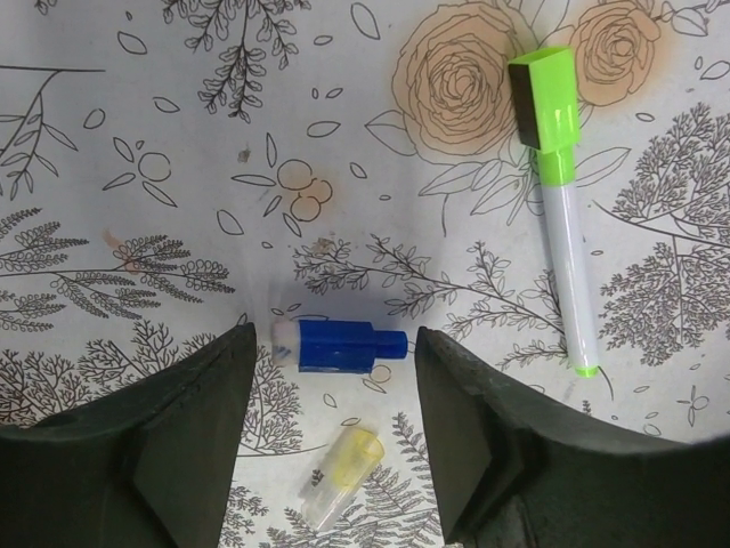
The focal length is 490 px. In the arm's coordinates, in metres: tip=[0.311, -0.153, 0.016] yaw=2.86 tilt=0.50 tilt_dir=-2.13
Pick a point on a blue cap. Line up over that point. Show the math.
Blue cap: pixel (340, 345)
Spot straight below the gripper: (330, 341)
Error right in the image ≈ 0.002 m
Error up in the image ≈ 0.000 m
Image right, in the arm's axes = (cos(yaw), sin(yaw)) = (cos(2.86), sin(2.86)) = (-0.961, 0.278)
Image up, in the arm's axes = (-sin(yaw), cos(yaw)) = (-0.278, -0.961)
Move = error right × image right + error up × image up = 0.002 × (-0.961, 0.278) + 0.000 × (-0.278, -0.961) = (-0.002, 0.001) m
New position = tip + move = (0.311, -0.153) + (-0.002, 0.001) = (0.309, -0.152) m
Distance to move = √((-0.002)² + 0.001²) = 0.002 m
Lined up to begin with (within 0.02 m)? 0.002 < 0.02, so yes
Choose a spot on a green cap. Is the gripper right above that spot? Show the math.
Green cap: pixel (542, 71)
Spot straight below the gripper: (330, 341)
Error right in the image ≈ 0.051 m
Error up in the image ≈ 0.075 m
Image right, in the arm's axes = (cos(yaw), sin(yaw)) = (cos(2.86), sin(2.86)) = (-0.961, 0.278)
Image up, in the arm's axes = (-sin(yaw), cos(yaw)) = (-0.278, -0.961)
Move = error right × image right + error up × image up = 0.051 × (-0.961, 0.278) + 0.075 × (-0.278, -0.961) = (-0.070, -0.058) m
New position = tip + move = (0.311, -0.153) + (-0.070, -0.058) = (0.241, -0.211) m
Distance to move = √((-0.070)² + (-0.058)²) = 0.091 m
Lined up (within 0.02 m)? 0.091 ≥ 0.02, so no
